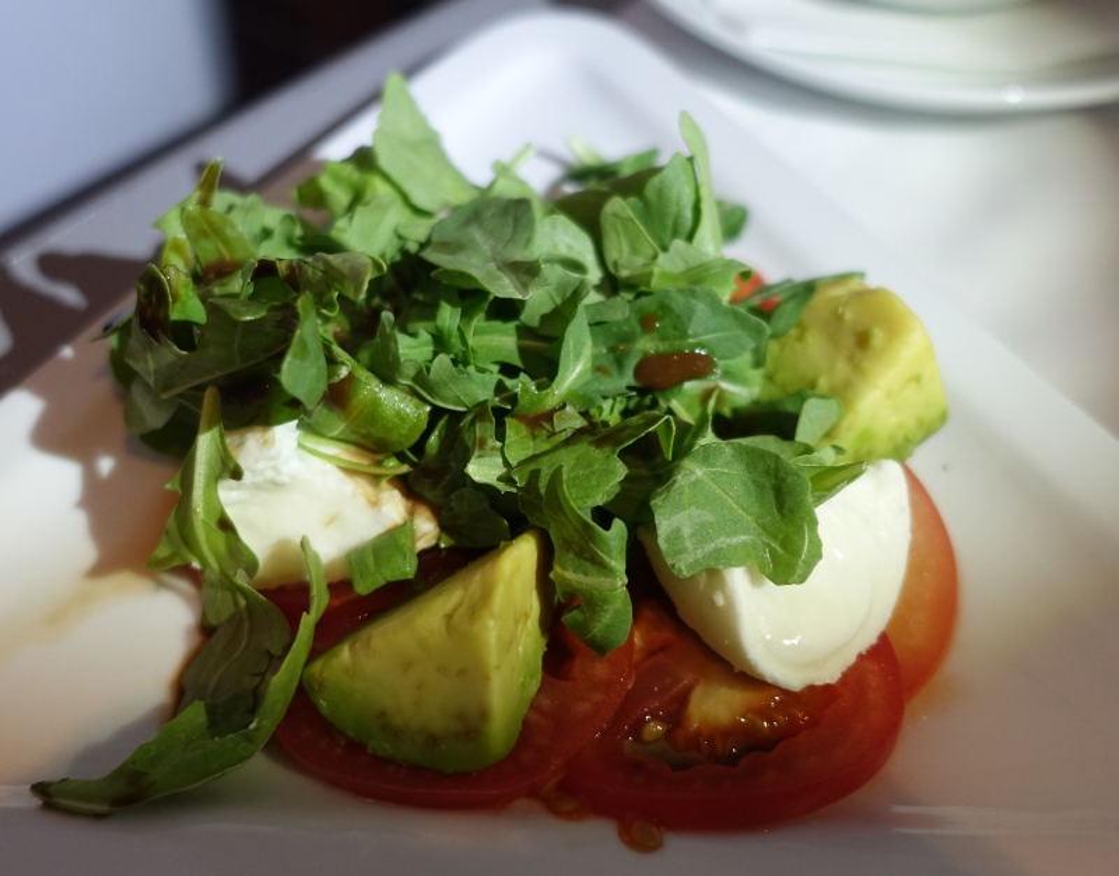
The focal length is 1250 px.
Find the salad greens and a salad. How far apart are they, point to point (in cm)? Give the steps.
Salad greens: at (459, 395), depth ≈ 25.4 cm
Salad: at (529, 489), depth ≈ 24.3 cm
Gap in the image plane ≈ 2.4 cm
Depth gap = 25.4 - 24.3 = 1.1 cm
Total distance = √(gap in the image plane² + depth gap²) = √(2.4² + 1.1²) = 2.6 cm
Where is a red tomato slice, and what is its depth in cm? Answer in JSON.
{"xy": [494, 785], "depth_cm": 23.0}
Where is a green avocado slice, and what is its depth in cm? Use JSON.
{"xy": [444, 665], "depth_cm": 23.0}
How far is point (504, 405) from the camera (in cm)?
25.4
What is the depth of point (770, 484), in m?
0.240
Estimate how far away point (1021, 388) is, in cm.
28.4
